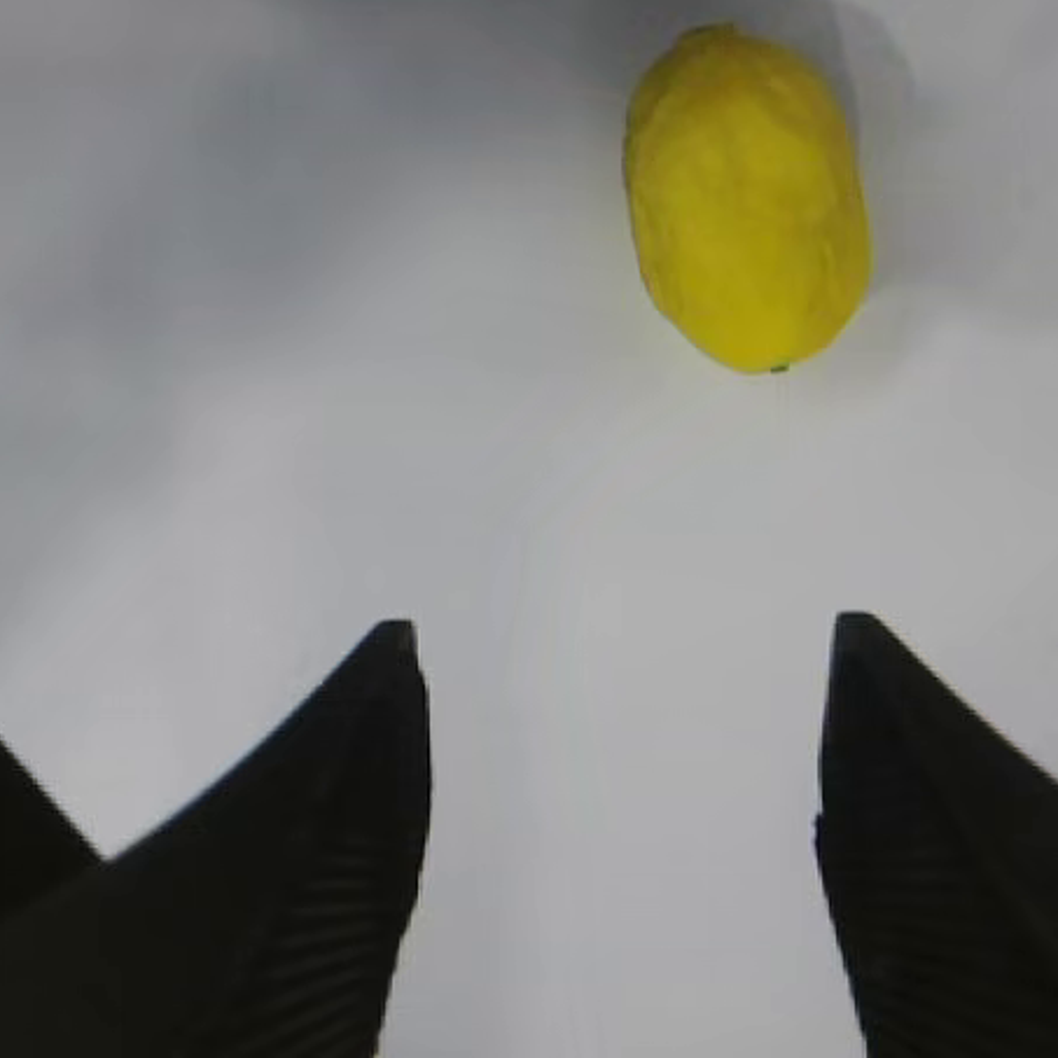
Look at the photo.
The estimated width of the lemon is 5 cm.
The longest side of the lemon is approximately 7 cm.
